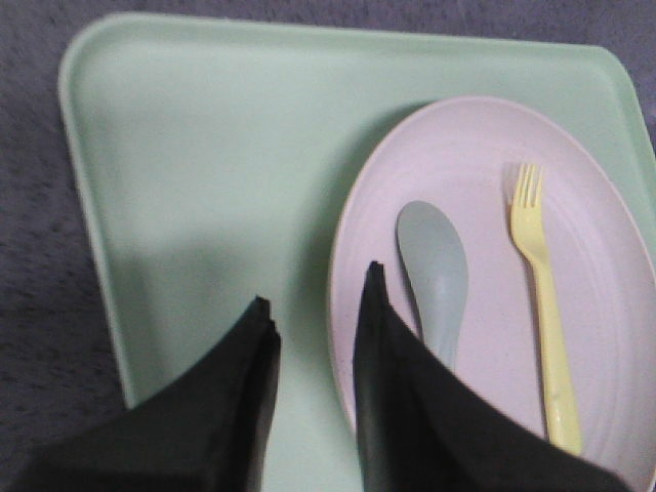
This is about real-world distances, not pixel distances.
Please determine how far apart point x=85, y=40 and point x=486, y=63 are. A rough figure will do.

9 inches

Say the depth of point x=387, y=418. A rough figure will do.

4 inches

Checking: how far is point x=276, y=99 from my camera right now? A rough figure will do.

9 inches

